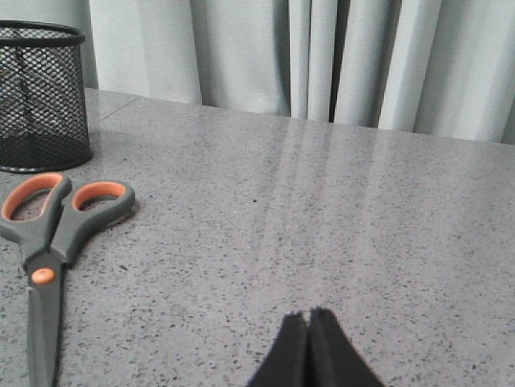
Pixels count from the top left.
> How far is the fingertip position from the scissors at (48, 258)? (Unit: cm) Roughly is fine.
Estimated at 19cm.
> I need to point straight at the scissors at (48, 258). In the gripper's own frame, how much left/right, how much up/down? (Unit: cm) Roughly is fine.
It's 14cm left and 4cm down.
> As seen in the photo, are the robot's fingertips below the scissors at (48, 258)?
Yes.
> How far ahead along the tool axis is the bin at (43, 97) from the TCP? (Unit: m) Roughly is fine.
About 0.26m.
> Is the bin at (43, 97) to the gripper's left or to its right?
From what I can see, left.
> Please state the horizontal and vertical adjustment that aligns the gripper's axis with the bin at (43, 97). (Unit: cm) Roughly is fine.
You'd move 19cm left and 3cm up.
